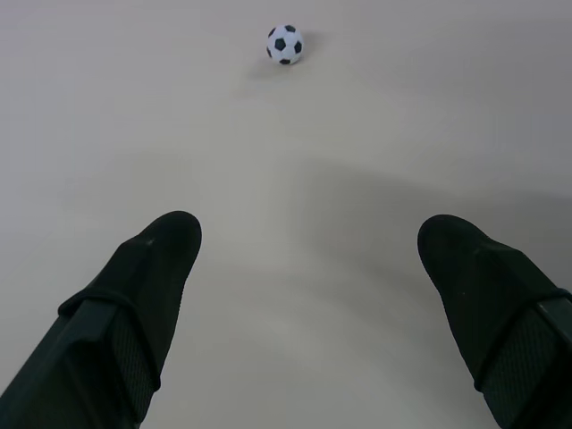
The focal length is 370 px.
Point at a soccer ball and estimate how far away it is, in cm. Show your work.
Location: (286, 45)
Opposite edges: (285, 25), (285, 64)
Span in pixels = 64 − 25 = 39 px
True span ≈ 2.3 cm
Depth = focal length × true span / span in pixels = 370 × 2.3 / 39 = 21.8 cm
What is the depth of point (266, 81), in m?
0.214
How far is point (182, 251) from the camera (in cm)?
9.2
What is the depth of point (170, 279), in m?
0.082
